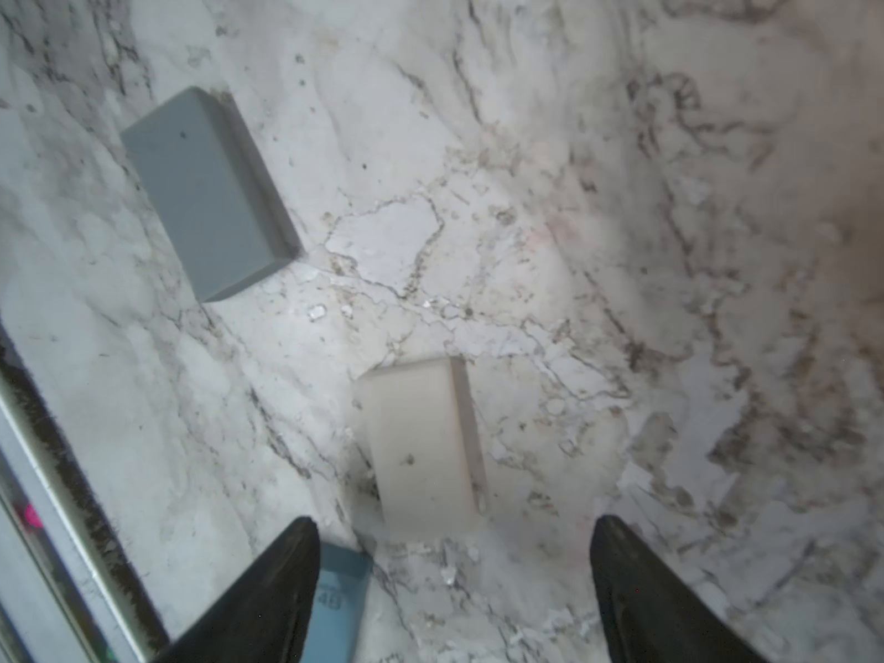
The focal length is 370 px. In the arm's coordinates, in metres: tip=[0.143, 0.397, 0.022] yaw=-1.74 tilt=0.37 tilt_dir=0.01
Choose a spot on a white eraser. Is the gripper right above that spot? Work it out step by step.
White eraser: at (422, 457)
Where the gripper would land: (448, 529)
Error right in the image ≈ -0.007 m
Error up in the image ≈ 0.018 m
Image right, in the arm's axes = (cos(yaw), sin(yaw)) = (cos(-1.74), sin(-1.74)) = (-0.168, -0.986)
Image up, in the arm's axes = (-sin(yaw), cos(yaw)) = (0.986, -0.168)
Move = error right × image right + error up × image up = -0.007 × (-0.168, -0.986) + 0.018 × (0.986, -0.168) = (0.019, 0.004) m
Goal = tip + move = (0.143, 0.397) + (0.019, 0.004) = (0.162, 0.401) m
Length of the move = √(0.019² + 0.004²) = 0.019 m
Lined up (within 0.02 m)? 0.019 < 0.02, so yes
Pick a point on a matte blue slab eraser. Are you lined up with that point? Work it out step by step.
Matte blue slab eraser: at (330, 642)
Where the gripper would land: (448, 529)
Error right in the image ≈ -0.035 m
Error up in the image ≈ -0.035 m
Image right, in the arm's axes = (cos(yaw), sin(yaw)) = (cos(-1.74), sin(-1.74)) = (-0.168, -0.986)
Image up, in the arm's axes = (-sin(yaw), cos(yaw)) = (0.986, -0.168)
Move = error right × image right + error up × image up = -0.035 × (-0.168, -0.986) + (-0.035) × (0.986, -0.168) = (-0.029, 0.040) m
Goal = tip + move = (0.143, 0.397) + (-0.029, 0.040) = (0.114, 0.437) m
Length of the move = √((-0.029)² + 0.040²) = 0.049 m
Lined up (within 0.02 m)? 0.049 ≥ 0.02, so no
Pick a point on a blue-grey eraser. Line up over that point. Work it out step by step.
Blue-grey eraser: at (212, 195)
Where the gripper would land: (448, 529)
Error right in the image ≈ -0.060 m
Error up in the image ≈ 0.081 m
Image right, in the arm's axes = (cos(yaw), sin(yaw)) = (cos(-1.74), sin(-1.74)) = (-0.168, -0.986)
Image up, in the arm's axes = (-sin(yaw), cos(yaw)) = (0.986, -0.168)
Move = error right × image right + error up × image up = -0.060 × (-0.168, -0.986) + 0.081 × (0.986, -0.168) = (0.090, 0.046) m
Goal = tip + move = (0.143, 0.397) + (0.090, 0.046) = (0.233, 0.443) m
Length of the move = √(0.090² + 0.046²) = 0.101 m
Lined up to begin with (within 0.02 m)? 0.101 ≥ 0.02, so no
